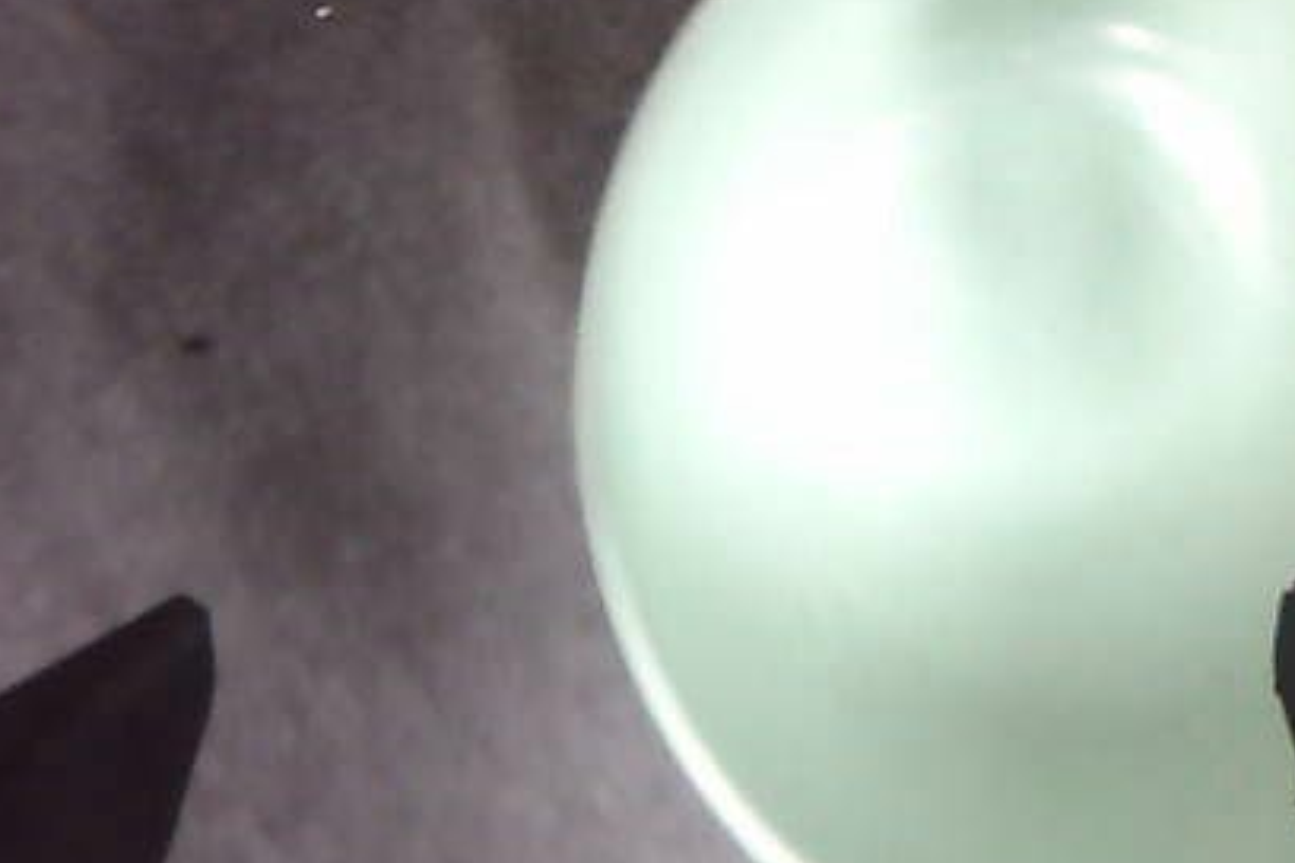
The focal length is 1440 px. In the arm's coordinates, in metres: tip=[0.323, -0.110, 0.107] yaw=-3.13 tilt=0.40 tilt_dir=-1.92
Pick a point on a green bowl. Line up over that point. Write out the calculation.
Green bowl: pixel (1175, 195)
Where the gripper would land: (704, 545)
Gap right in the picture ≈ 0.073 m
Gap up in the picture ≈ 0.043 m
Picture right, in the arm's axes = (cos(yaw), sin(yaw)) = (cos(-3.13), sin(-3.13)) = (-1.000, -0.012)
Picture up, in the arm's axes = (-sin(yaw), cos(yaw)) = (0.012, -1.000)
Move = gap right * picture right + gap up * picture up = 0.073 * (-1.000, -0.012) + 0.043 * (0.012, -1.000) = (-0.072, -0.044) m
Target = tip + move = (0.323, -0.110) + (-0.072, -0.044) = (0.251, -0.154) m
Distance to move = sqrt((-0.072)^2 + (-0.044)^2) = 0.084 m
Lined up already (within 0.02 m)? 0.084 >= 0.02, so no
